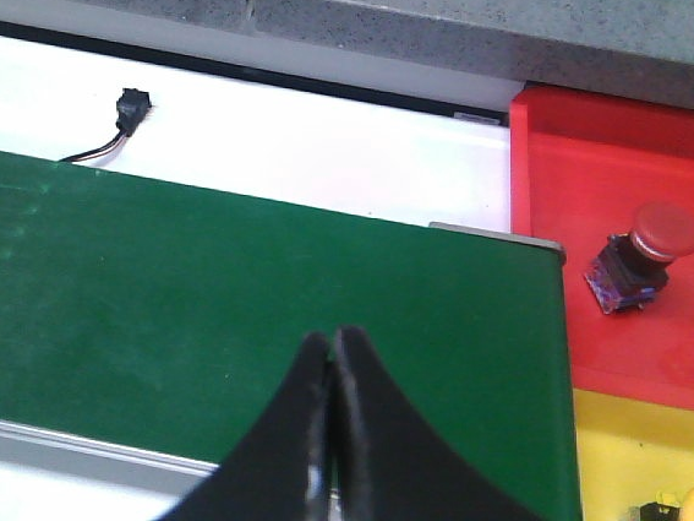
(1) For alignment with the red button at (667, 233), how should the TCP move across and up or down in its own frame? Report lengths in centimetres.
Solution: Go 18.8cm to the right and 5.8cm down.
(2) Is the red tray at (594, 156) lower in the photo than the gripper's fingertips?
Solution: No.
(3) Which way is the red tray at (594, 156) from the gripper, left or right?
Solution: Easy: right.
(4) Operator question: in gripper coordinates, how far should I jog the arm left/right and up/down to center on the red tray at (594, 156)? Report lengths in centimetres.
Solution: Move the gripper 20.7cm to the right and 5.2cm down.
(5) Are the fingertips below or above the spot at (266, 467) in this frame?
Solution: In the frame, the fingertips are above the spot at (266, 467).
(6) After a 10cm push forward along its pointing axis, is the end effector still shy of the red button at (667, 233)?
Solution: yes
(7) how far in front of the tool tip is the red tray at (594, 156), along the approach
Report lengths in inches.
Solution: Something like 14.0in.
